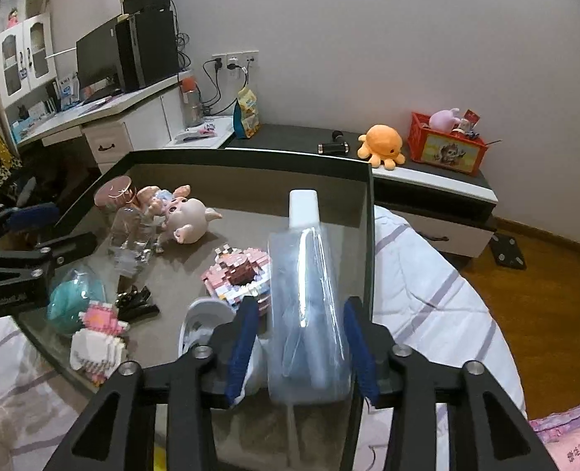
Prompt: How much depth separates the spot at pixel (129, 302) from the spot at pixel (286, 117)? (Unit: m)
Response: Close to 1.006 meters.

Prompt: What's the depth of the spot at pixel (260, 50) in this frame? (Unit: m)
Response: Roughly 0.954 meters.

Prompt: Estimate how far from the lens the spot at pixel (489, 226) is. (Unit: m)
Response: Close to 0.848 meters.

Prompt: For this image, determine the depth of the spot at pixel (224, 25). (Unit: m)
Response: The depth is 0.875 meters.

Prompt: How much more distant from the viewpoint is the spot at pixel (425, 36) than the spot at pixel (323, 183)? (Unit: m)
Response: Roughly 0.489 meters.

